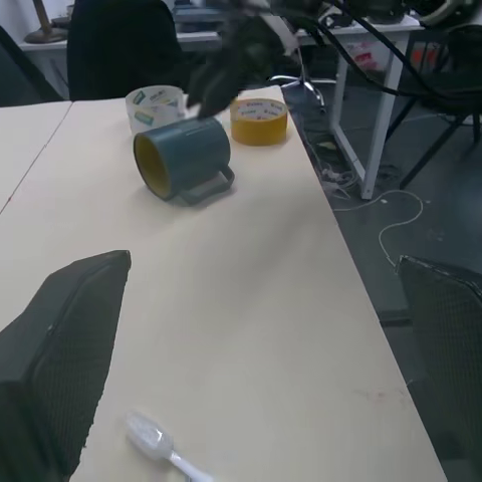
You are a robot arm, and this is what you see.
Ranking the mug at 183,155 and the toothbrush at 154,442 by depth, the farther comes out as the mug.
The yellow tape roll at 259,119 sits 58.8 centimeters from the camera.
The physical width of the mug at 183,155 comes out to 11.2 centimeters.
